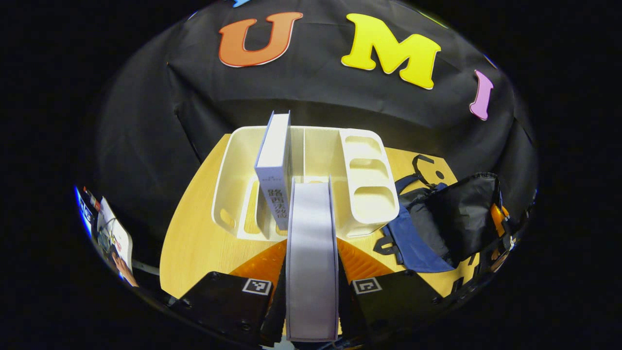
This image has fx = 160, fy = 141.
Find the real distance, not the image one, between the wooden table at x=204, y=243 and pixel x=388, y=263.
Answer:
474 millimeters
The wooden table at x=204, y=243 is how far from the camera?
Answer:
290 millimeters
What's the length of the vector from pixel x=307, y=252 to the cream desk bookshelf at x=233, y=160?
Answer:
286 millimeters
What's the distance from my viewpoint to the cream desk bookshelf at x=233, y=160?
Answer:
310 millimeters
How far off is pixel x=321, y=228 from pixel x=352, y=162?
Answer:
216 millimeters
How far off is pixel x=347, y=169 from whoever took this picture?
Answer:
288 millimeters
